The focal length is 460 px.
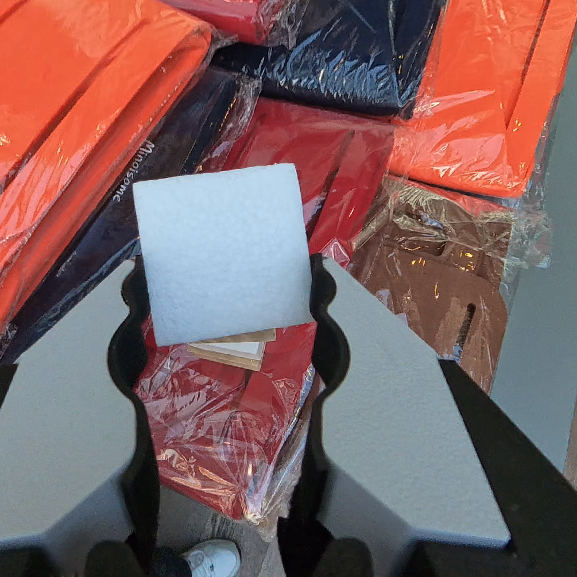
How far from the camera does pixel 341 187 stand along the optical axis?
0.398 metres

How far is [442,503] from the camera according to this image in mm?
68

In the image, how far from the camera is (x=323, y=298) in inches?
4.73

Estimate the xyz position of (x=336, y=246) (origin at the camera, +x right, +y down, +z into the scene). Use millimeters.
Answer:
(35, -33, 377)

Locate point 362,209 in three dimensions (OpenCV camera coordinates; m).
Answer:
(0.057, -0.065, 0.393)

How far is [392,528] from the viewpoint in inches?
2.56

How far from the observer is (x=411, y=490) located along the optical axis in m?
0.070

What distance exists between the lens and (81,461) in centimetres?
6.8

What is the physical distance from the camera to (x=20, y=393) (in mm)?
79

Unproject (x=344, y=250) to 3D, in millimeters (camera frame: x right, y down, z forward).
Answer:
(41, -30, 377)

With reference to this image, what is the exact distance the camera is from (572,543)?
65mm

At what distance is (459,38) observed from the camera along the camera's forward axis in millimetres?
499
